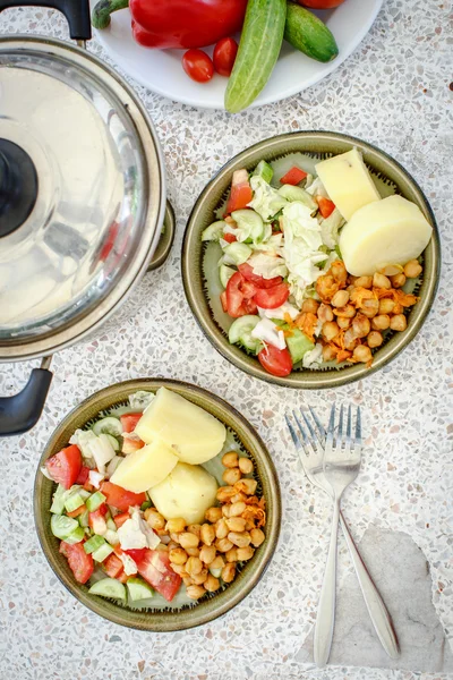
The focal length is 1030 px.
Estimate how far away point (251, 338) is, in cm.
75.5
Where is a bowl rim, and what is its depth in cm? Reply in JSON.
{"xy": [313, 375], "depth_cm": 74.6}
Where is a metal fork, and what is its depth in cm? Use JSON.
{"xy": [319, 479], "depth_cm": 77.0}
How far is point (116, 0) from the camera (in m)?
0.74
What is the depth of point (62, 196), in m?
0.61
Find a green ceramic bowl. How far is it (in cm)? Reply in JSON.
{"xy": [216, 200], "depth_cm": 76.9}
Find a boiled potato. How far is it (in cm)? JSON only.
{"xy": [384, 236], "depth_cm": 71.2}
